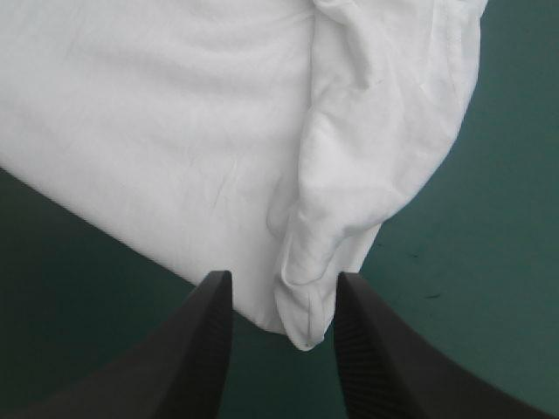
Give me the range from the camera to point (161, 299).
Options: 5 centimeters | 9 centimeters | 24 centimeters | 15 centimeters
24 centimeters

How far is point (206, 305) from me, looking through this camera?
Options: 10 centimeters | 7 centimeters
10 centimeters

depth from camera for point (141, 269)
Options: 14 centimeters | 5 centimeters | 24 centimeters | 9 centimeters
24 centimeters

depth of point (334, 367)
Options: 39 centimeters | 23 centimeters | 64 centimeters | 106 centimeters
23 centimeters

